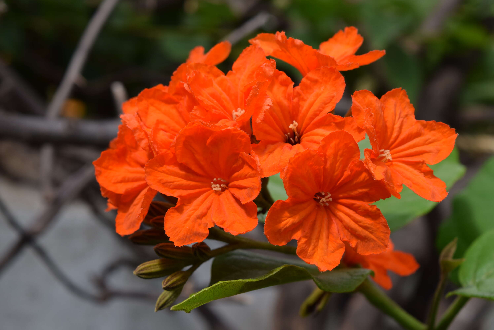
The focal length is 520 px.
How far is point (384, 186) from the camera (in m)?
0.142
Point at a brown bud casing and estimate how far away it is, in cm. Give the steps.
Pixel: (159, 268)
Endpoints: (134, 272), (192, 262)
Span in pixels = sqrt((192 - 134)**2 + (272 - 262)**2) = 59 px
Actual span ~ 1.8 cm
Depth = focal length * actual span / span in pixels = 520 * 1.8 / 59 = 15.9 cm
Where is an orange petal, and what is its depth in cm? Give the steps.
Pixel: (292, 52)
Endpoints: (253, 38), (334, 66)
Span in pixels = sqrt((334 - 253)**2 + (66 - 38)**2) = 86 px
Actual span ~ 2.7 cm
Depth = focal length * actual span / span in pixels = 520 * 2.7 / 86 = 16.3 cm
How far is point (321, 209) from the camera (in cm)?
15.1
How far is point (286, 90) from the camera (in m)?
0.154
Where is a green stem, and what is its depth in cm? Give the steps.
Pixel: (247, 242)
Endpoints: (209, 234), (296, 252)
Span in pixels = sqrt((296 - 209)**2 + (252 - 234)**2) = 89 px
Actual span ~ 2.8 cm
Depth = focal length * actual span / span in pixels = 520 * 2.8 / 89 = 16.4 cm
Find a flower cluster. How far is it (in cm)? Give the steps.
Pixel: (274, 138)
Endpoints: (113, 140), (447, 155)
Span in pixels = sqrt((447 - 113)**2 + (155 - 140)**2) = 334 px
Actual span ~ 9.7 cm
Depth = focal length * actual span / span in pixels = 520 * 9.7 / 334 = 15.1 cm
